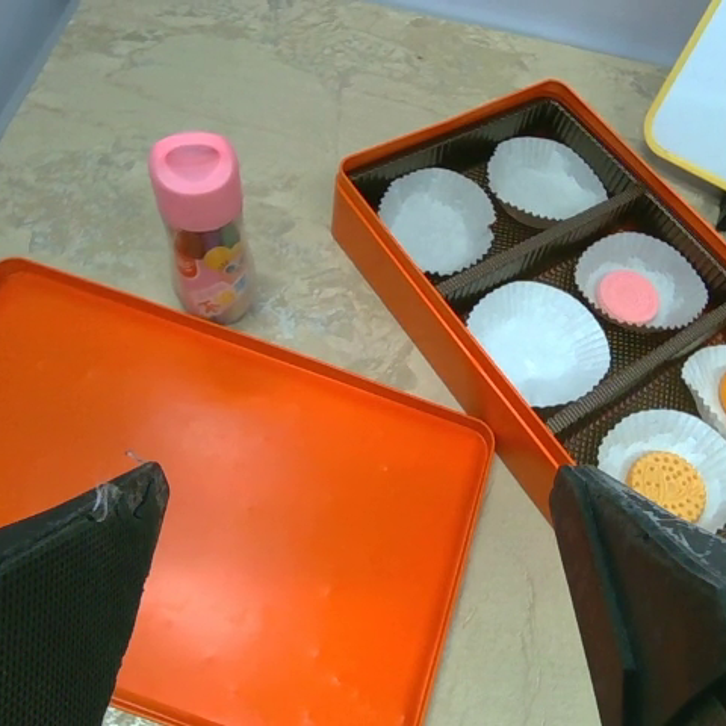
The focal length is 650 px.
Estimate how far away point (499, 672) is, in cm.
33.8
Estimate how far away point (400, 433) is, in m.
0.389
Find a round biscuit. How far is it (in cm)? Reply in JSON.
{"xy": [670, 484], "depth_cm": 38.7}
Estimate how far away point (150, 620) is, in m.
0.324
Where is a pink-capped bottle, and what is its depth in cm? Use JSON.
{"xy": [200, 227], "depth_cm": 32.4}
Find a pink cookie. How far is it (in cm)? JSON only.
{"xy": [626, 295], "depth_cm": 44.7}
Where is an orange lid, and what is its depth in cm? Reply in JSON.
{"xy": [135, 439], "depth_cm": 36.4}
